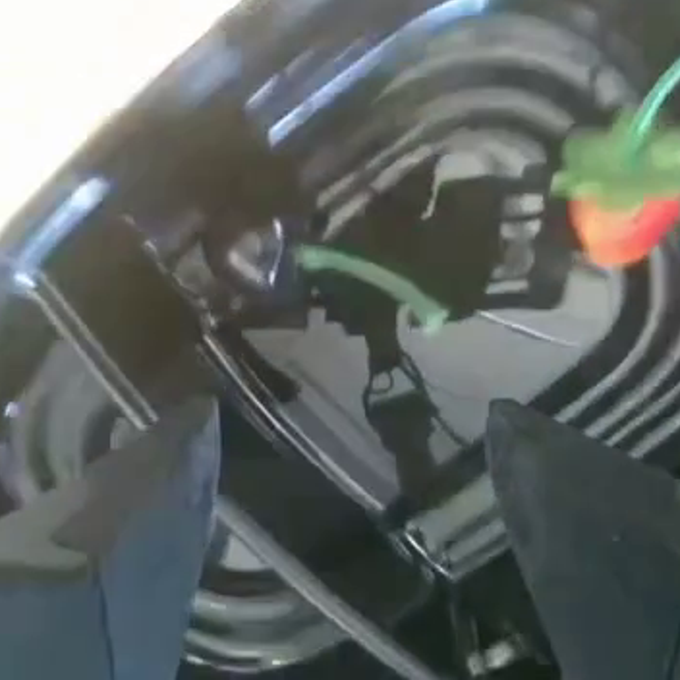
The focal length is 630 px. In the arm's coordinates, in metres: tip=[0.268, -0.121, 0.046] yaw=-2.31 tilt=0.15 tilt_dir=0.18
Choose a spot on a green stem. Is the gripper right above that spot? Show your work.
Green stem: pixel (317, 257)
Where the gripper would land: (365, 349)
Gap right in the image: about -0.012 m
Gap up in the image: about 0.023 m
Image right, in the arm's axes = (cos(yaw), sin(yaw)) = (cos(-2.31), sin(-2.31)) = (-0.674, -0.739)
Image up, in the arm's axes = (-sin(yaw), cos(yaw)) = (0.739, -0.674)
Move = gap right * image right + gap up * image up = -0.012 * (-0.674, -0.739) + 0.023 * (0.739, -0.674) = (0.025, -0.007) m
Goal = tip + move = (0.268, -0.121) + (0.025, -0.007) = (0.293, -0.128) m
Length of the move = sqrt(0.025^2 + (-0.007)^2) = 0.026 m
Lined up (within 0.02 m)? 0.026 >= 0.02, so no
